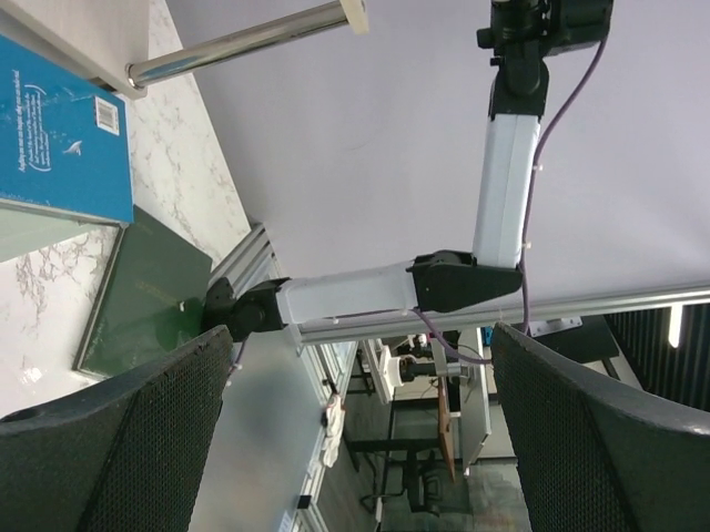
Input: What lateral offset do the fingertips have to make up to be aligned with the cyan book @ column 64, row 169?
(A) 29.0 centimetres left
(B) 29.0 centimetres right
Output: (A) 29.0 centimetres left
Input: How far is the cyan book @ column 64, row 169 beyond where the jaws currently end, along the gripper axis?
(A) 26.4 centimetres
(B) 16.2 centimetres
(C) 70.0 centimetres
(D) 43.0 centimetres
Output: (A) 26.4 centimetres
